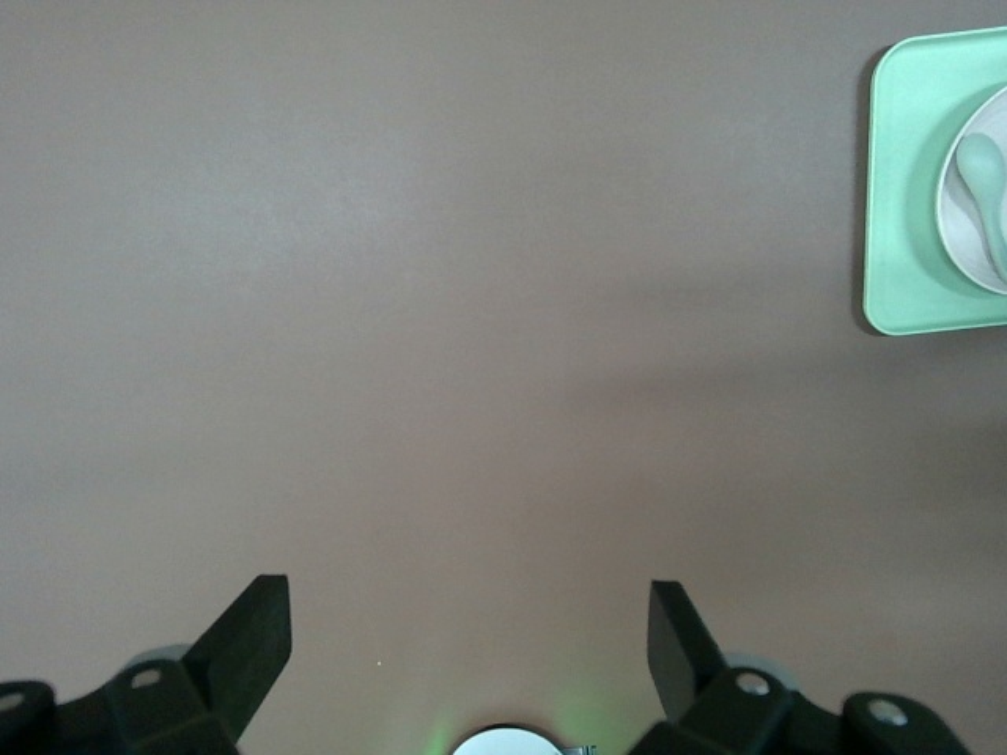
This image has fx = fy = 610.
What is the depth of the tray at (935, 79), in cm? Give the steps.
Actual size ≈ 26.5 cm
Opposite edges: (935, 35), (935, 331)
Size in pixels = 331 - 35 = 296 px
Depth = focal length × actual size / size in pixels = 610 × 26.5 / 296 = 54.6 cm
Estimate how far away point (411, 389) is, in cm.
60.9
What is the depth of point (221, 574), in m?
0.66
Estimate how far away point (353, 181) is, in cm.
56.3
